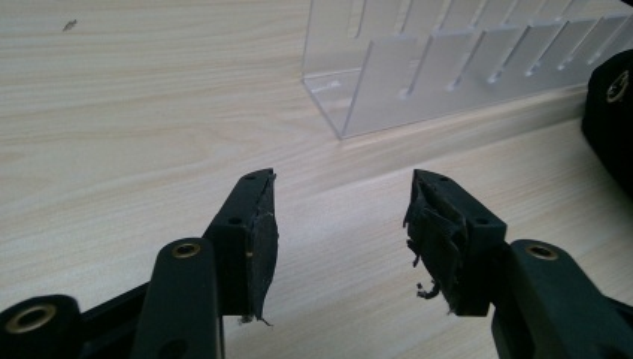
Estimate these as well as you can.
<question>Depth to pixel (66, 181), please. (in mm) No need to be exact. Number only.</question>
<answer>163</answer>
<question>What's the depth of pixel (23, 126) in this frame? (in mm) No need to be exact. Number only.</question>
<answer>179</answer>
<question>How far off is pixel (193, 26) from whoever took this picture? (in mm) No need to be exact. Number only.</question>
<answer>266</answer>
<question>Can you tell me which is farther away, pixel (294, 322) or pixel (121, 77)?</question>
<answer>pixel (121, 77)</answer>
